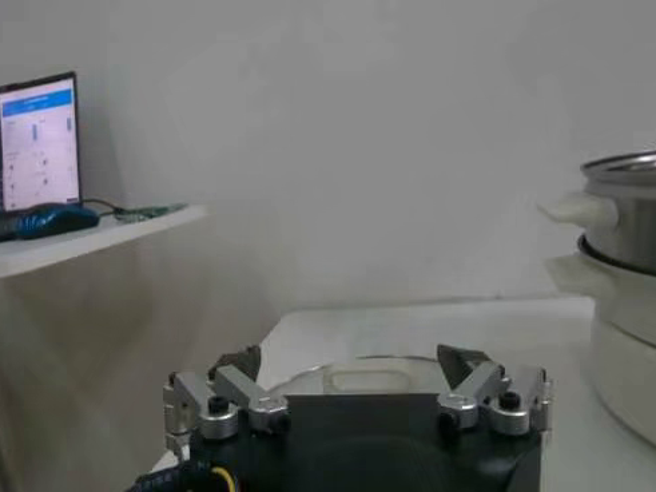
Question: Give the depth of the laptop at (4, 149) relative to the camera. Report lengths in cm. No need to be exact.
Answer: The laptop at (4, 149) sits about 83 cm away.

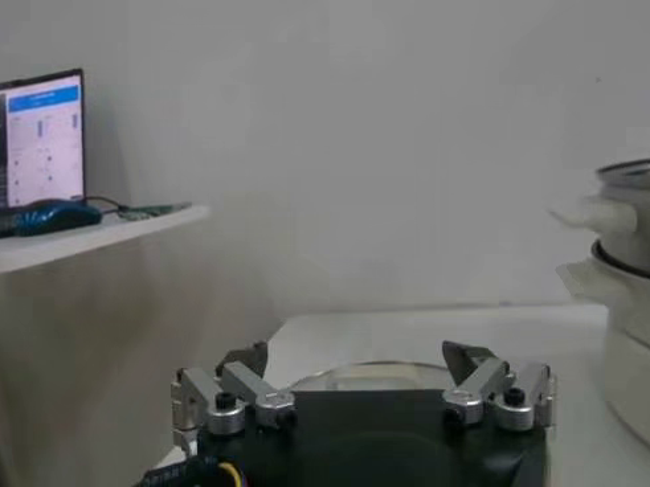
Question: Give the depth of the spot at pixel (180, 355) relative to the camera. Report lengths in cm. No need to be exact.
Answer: The spot at pixel (180, 355) sits about 90 cm away.

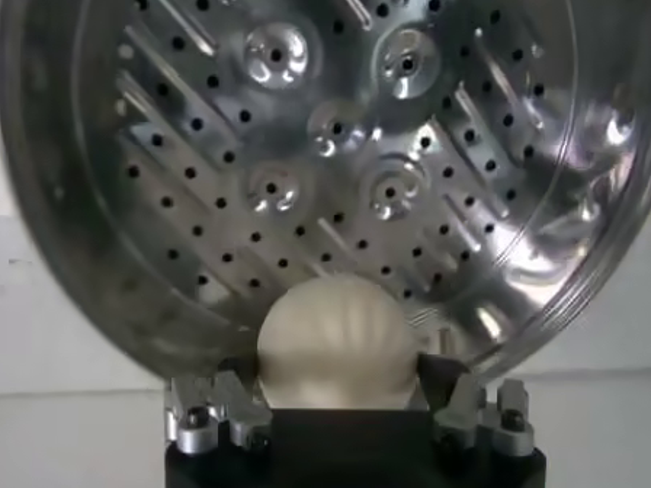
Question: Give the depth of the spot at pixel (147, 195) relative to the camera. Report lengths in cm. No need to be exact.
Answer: The spot at pixel (147, 195) sits about 28 cm away.

